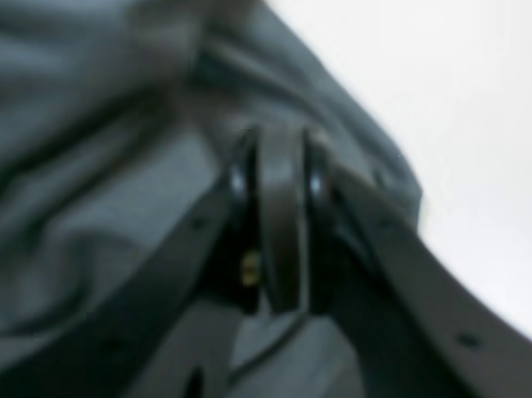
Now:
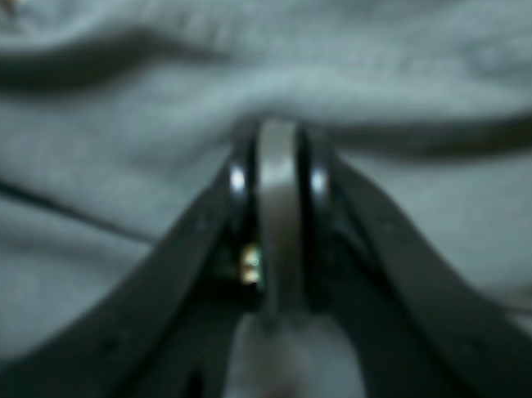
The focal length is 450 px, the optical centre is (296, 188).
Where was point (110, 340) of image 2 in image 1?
on the gripper
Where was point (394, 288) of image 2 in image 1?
on the gripper
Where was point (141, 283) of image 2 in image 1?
on the gripper
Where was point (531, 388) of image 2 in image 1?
on the gripper
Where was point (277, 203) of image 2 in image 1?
moved
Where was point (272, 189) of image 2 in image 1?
moved
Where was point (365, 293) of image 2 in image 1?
on the gripper
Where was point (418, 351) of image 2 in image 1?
on the gripper
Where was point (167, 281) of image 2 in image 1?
on the gripper
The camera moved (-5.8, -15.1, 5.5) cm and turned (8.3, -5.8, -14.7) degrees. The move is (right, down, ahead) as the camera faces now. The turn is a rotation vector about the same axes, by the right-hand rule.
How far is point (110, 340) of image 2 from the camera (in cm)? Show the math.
In image 1: it moves with the camera, so can't triangulate
Estimated depth ≈ 5.7 cm
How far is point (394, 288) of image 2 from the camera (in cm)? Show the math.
In image 1: it moves with the camera, so can't triangulate
Estimated depth ≈ 6.7 cm
